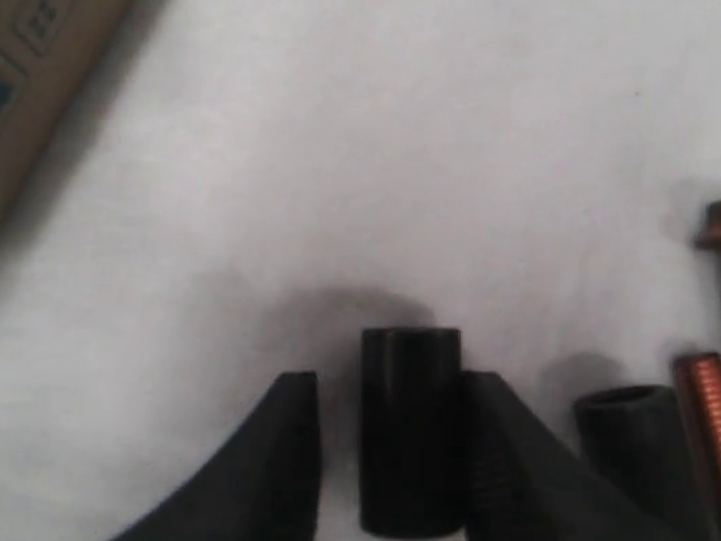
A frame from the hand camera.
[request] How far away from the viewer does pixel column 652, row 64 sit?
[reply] That's 13.7 centimetres.
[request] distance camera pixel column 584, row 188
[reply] Depth: 13.4 centimetres.
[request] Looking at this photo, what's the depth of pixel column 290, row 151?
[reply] About 12.8 centimetres.
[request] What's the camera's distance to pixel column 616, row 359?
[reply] It's about 13.2 centimetres away.
